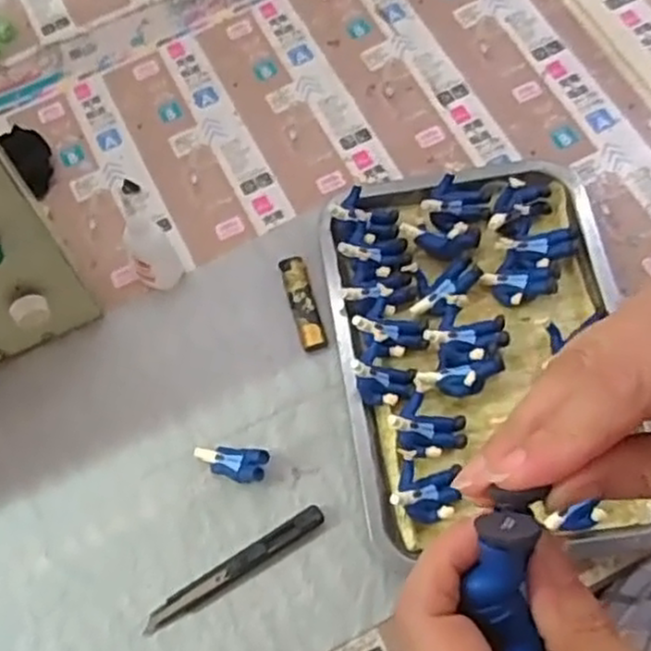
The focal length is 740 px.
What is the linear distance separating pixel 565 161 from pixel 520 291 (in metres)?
0.14

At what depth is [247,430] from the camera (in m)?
0.55

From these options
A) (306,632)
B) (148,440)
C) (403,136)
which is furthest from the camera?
(403,136)

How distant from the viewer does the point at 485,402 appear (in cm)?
55.0

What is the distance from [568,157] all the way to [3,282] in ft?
1.51

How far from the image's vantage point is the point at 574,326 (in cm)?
57.0

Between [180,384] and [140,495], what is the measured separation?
9.1 centimetres

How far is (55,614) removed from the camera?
0.49m

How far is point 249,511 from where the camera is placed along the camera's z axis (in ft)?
1.72

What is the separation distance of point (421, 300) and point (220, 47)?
1.041 feet

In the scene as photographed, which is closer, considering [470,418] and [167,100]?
[470,418]

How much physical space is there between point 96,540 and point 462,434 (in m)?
0.28

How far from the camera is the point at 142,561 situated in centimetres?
50.6

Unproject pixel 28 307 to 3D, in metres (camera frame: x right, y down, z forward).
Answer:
(-0.206, -0.011, 0.497)

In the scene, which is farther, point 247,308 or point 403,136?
point 403,136

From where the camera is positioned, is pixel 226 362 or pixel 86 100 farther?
pixel 86 100

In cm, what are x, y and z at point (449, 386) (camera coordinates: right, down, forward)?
(8.9, 4.6, 53.7)

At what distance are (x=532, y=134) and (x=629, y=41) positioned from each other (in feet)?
0.42

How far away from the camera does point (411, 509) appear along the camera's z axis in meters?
0.50

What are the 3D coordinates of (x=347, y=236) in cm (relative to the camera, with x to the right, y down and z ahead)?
(1.6, -6.8, 58.5)

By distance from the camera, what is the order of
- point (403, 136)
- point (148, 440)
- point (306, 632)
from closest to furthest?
point (306, 632) < point (148, 440) < point (403, 136)

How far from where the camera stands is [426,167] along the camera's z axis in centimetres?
63.6

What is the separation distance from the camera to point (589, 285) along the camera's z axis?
0.57m
